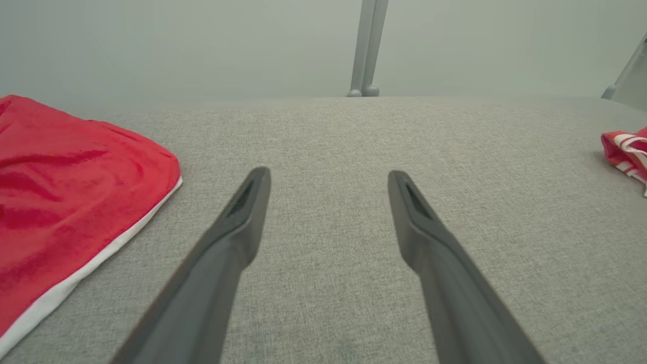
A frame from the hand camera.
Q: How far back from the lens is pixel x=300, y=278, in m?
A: 0.186 m
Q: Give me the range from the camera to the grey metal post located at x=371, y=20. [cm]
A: 62.7 cm
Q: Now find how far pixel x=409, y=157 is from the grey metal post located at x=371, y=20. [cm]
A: 47.3 cm
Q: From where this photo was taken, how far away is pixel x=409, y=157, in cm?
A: 28.8 cm
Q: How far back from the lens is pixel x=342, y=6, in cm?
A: 59.0 cm
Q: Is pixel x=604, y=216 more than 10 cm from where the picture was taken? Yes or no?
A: Yes
